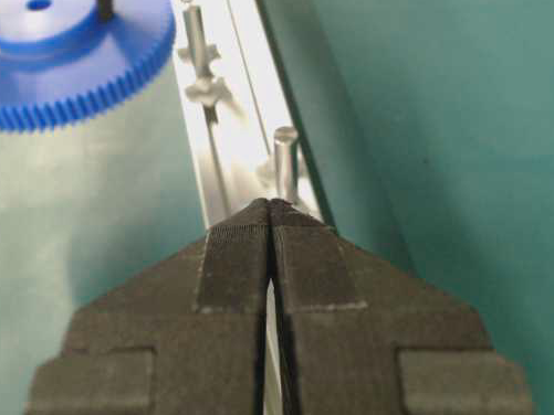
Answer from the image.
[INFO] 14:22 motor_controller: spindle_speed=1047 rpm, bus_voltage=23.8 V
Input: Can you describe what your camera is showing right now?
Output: My dark gripper jaws are in front of a silvery metal rail with upright pins on a green surface, with a blue toothed wheel off to the upper left.
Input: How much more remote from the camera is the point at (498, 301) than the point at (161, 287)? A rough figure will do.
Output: 0.26 meters
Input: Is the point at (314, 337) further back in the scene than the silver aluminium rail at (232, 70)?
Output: no
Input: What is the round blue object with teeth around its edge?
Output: It's a gear.
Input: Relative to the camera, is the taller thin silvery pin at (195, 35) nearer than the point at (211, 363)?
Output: no
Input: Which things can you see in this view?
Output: I can see a blue gear, a silvery rail, upright metal pins, a green surface and my gripper's jaws.
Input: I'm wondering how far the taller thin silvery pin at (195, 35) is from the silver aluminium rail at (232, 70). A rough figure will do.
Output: 0.04 meters
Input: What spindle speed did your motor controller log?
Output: 1047 rpm
